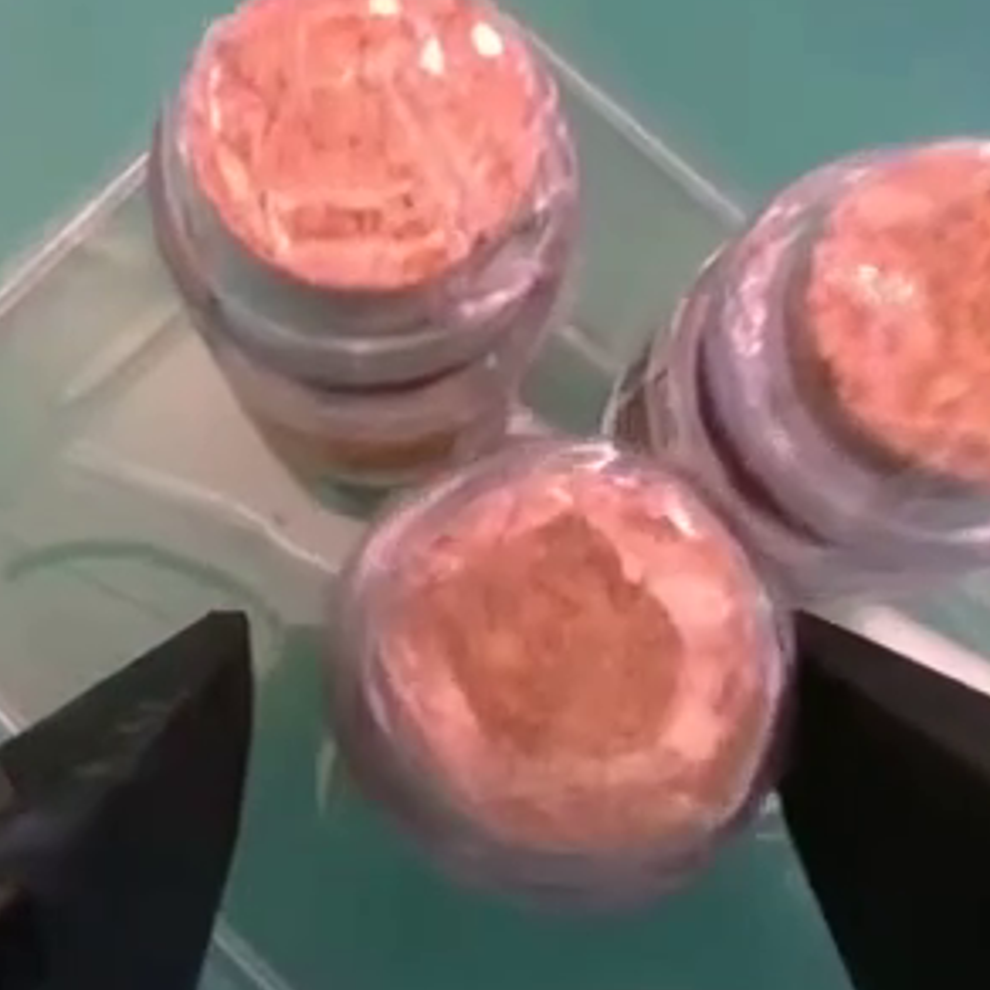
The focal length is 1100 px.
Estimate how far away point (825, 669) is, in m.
0.093
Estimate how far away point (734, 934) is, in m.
0.137
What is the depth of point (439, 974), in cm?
13.8
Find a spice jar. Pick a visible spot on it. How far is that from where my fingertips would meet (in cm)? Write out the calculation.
Where the fingertips would meet: at (526, 656), depth ≈ 10.9 cm
Spice jar: at (564, 645), depth ≈ 8.5 cm
Forward = object depth − fingertip depth = 8.5 − 10.9 = -2.4 cm
Right of the fingertips ≈ 0.1 cm
Down from the fingertips ≈ -0.5 cm
Straight-line distance = √(forward² + right² + down²) = √((-2.4)² + 0.1² + (-0.5)²) = 2.5 cm
